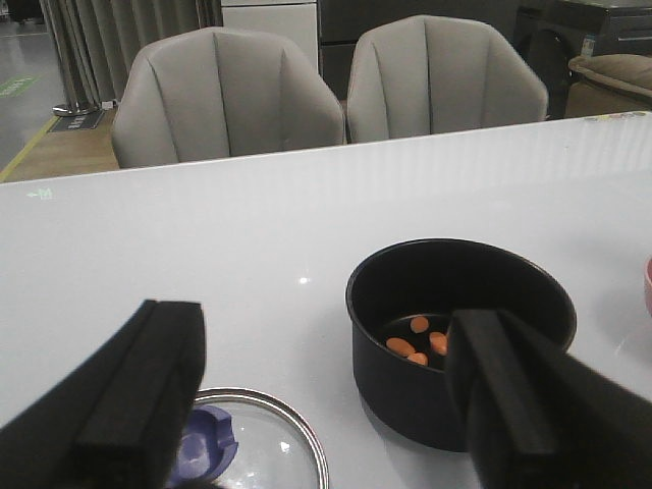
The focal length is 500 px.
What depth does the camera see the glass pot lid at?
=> 0.323m.
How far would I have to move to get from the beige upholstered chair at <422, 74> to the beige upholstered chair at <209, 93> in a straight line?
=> 0.511m.
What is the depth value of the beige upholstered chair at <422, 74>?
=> 1.223m.
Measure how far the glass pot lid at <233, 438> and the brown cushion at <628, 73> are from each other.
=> 1.842m.
